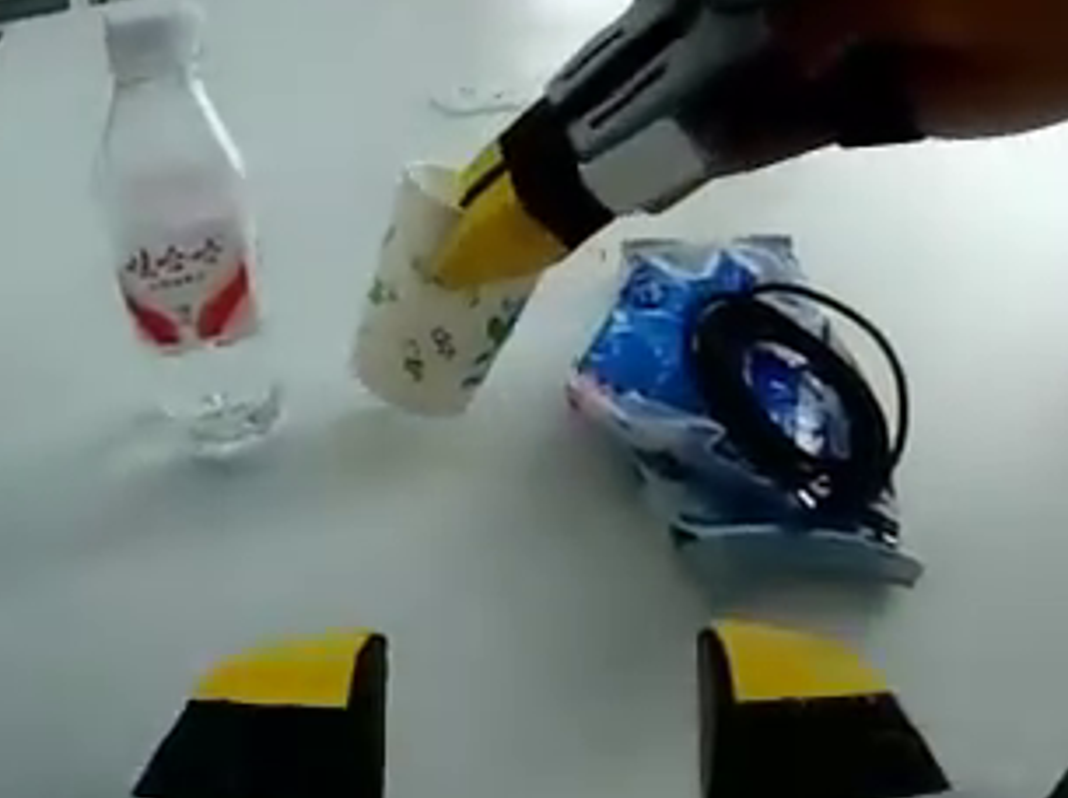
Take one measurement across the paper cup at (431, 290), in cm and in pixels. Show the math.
True size ≈ 5.2 cm
Opposite edges: (376, 274), (516, 317)
Size in pixels = sqrt((516 - 376)^2 + (317 - 274)^2) = 146 px
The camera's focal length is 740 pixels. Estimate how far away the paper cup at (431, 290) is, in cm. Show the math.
Depth = focal length * true size / size in pixels = 740 * 5.2 / 146 = 26.4 cm
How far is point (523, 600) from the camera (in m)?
0.242
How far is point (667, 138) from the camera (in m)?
0.184
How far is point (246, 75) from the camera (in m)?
0.620
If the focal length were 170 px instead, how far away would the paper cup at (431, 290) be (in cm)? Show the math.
Depth = focal length * true size / size in pixels = 170 * 5.2 / 146 = 6.1 cm
